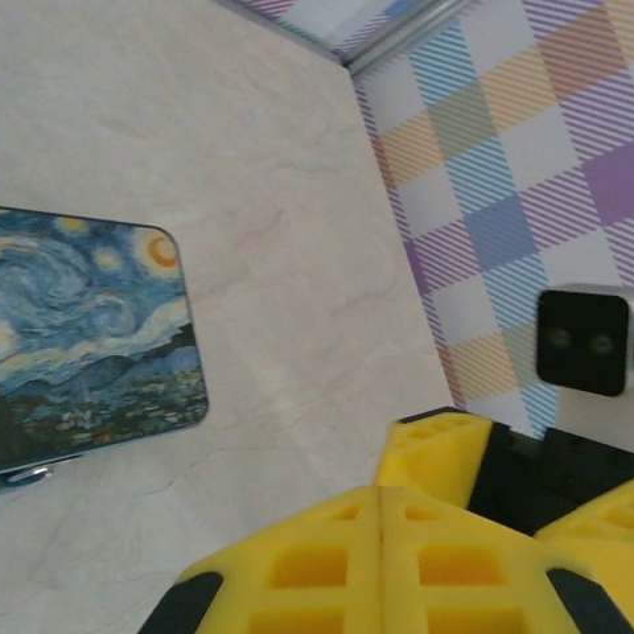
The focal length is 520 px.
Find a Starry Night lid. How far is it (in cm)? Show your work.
Position in the image: (82, 362)
Opposite edges: (85, 219), (85, 451)
Apparent span = 451 - 219 = 232 px
Real span ~ 12.7 cm
Depth = focal length * real span / apparent span = 520 * 12.7 / 232 = 28.5 cm
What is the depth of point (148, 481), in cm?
35.3
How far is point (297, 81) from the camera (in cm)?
65.7
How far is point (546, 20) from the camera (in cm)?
67.9
